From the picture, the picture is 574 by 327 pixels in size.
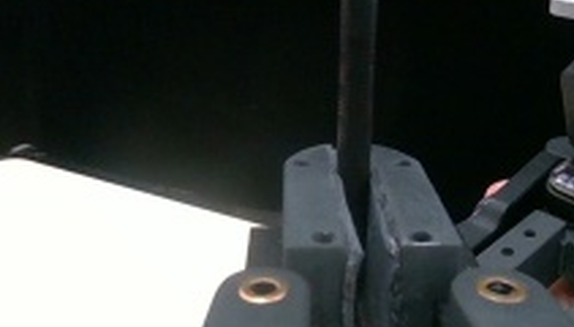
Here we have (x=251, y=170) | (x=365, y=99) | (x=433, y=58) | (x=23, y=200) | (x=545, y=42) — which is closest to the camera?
(x=365, y=99)

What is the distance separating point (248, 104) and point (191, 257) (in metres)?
0.747

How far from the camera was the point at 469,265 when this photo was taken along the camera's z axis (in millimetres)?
77

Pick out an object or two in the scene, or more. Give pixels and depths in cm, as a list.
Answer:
- stick (360,36): 8.9 cm

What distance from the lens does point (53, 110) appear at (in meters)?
1.466

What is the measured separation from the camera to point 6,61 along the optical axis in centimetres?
147.9

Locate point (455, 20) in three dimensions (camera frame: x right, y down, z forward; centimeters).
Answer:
(29.7, -25.1, 103.2)

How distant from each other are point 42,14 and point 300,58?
2.123 feet

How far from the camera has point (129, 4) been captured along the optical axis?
4.163ft

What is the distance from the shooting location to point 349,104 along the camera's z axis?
92mm

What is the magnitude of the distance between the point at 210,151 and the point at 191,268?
0.827 metres

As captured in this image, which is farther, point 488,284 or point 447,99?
point 447,99

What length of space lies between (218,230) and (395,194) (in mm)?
490

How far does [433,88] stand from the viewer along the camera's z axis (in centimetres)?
109.2

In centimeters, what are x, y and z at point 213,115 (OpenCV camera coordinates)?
(-15.9, -10.4, 128.8)

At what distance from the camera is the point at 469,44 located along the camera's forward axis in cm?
103.9

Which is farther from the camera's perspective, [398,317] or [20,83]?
[20,83]

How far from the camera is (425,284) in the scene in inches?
3.01
